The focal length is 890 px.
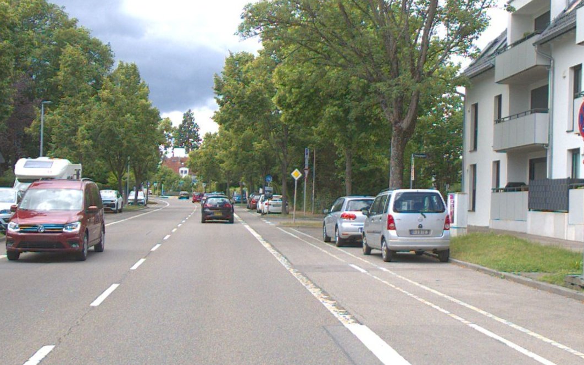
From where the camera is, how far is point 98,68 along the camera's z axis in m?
60.8

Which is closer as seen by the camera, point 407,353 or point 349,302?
point 407,353

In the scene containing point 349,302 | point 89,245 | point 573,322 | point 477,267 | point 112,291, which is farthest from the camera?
point 89,245

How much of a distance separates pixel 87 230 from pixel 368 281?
24.3 ft

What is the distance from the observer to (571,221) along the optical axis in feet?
96.5

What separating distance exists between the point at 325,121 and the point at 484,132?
9107 millimetres

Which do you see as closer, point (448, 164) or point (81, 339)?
point (81, 339)

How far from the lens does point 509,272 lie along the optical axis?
57.4 ft

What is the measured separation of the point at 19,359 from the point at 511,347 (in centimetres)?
492

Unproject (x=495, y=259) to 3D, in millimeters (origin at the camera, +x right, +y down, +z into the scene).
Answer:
(4464, 1613, 19550)

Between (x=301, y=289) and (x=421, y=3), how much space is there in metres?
25.4

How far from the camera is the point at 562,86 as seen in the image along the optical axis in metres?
32.9

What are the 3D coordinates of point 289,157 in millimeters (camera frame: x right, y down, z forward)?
(-172, -1818, 68461)

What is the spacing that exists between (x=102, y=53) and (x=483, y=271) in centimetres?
4867

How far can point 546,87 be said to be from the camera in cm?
3679

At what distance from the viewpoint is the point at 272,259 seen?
2103 cm

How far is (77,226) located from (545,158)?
22.7 meters

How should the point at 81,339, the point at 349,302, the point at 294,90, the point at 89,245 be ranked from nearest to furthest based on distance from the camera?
the point at 81,339
the point at 349,302
the point at 89,245
the point at 294,90

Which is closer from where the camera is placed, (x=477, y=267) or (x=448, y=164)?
(x=477, y=267)

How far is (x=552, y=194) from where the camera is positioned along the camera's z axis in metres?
31.0

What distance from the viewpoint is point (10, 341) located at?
916 cm

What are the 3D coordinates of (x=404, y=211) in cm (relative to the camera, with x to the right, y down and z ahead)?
(265, 65, 2099)

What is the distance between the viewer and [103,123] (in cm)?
5468
